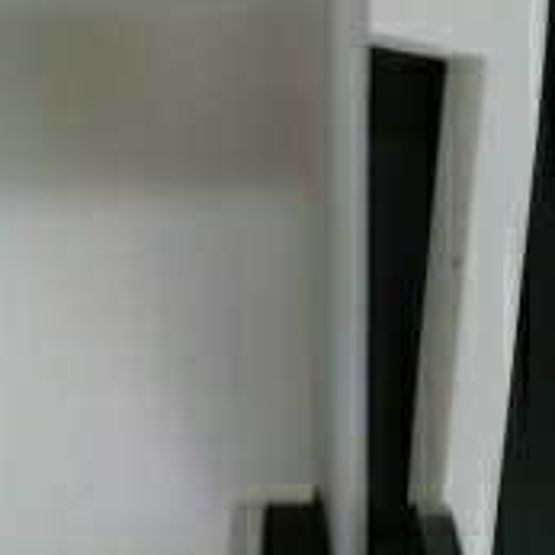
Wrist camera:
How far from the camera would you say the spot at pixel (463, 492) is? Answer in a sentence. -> The camera sees the spot at pixel (463, 492) at a depth of 6.9 in.
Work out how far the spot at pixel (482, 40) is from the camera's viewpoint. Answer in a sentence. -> The spot at pixel (482, 40) sits 6.2 in from the camera.
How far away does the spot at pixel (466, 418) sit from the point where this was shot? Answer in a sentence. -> Measured from the camera, the spot at pixel (466, 418) is 6.8 in away.
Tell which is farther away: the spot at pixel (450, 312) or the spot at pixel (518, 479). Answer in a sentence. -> Between the spot at pixel (450, 312) and the spot at pixel (518, 479), the greater distance from the camera belongs to the spot at pixel (518, 479).
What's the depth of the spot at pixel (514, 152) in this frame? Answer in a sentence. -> The camera's distance to the spot at pixel (514, 152) comes out to 6.4 in.
